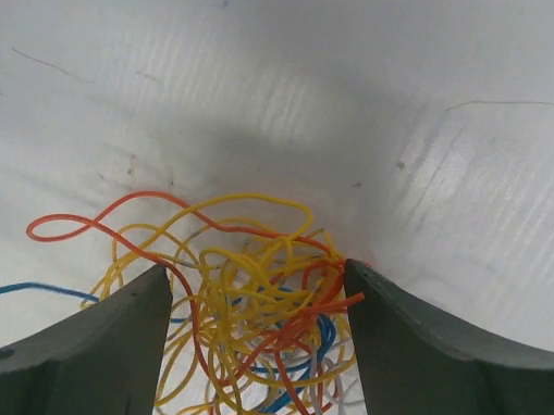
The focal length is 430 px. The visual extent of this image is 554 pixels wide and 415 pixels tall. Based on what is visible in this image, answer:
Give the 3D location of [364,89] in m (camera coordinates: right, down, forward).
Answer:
(0.029, -0.040, 0.146)

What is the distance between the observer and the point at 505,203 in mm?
150

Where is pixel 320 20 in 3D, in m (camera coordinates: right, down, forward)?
(0.014, -0.062, 0.142)

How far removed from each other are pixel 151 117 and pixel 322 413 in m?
0.136

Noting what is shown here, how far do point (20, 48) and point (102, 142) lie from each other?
0.148 ft

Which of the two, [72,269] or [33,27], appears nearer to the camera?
[33,27]

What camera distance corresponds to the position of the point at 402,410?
0.091m

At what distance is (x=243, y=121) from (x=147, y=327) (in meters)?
0.078

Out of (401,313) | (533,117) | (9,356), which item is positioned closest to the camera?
(9,356)

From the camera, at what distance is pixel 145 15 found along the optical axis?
0.147 m

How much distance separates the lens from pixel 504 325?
0.161 metres

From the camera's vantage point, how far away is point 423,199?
0.501 feet

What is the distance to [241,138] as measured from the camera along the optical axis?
6.07 inches

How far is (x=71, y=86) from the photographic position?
156mm

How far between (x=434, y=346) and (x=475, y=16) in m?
0.109

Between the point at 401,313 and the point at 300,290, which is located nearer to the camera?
the point at 401,313

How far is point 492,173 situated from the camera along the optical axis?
0.148 metres

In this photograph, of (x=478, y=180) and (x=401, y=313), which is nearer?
(x=401, y=313)

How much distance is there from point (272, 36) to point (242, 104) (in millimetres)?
25

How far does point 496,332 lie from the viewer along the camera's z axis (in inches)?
6.40

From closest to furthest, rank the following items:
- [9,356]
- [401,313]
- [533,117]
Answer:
[9,356]
[401,313]
[533,117]

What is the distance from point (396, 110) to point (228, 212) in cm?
7.0

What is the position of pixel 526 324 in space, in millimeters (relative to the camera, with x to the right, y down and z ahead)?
(94, 44, 160)
